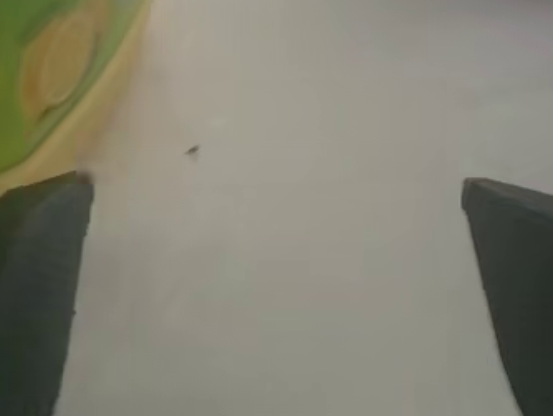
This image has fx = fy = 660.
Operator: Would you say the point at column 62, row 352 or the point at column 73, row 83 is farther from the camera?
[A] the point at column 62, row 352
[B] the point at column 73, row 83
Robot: B
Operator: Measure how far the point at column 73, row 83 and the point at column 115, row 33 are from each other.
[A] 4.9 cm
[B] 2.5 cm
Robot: B
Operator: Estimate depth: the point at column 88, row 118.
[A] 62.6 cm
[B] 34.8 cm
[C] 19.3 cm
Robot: C
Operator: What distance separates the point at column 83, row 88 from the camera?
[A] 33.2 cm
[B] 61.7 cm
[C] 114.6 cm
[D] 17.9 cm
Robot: D
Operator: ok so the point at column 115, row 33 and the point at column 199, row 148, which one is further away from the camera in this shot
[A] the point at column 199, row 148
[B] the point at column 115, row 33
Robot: A
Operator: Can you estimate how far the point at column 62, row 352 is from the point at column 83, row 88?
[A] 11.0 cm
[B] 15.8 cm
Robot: A
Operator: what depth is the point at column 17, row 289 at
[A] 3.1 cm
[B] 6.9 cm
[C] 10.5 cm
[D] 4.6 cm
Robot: B
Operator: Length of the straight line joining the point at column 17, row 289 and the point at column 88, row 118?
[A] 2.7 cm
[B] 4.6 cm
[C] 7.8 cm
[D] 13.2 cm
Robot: D
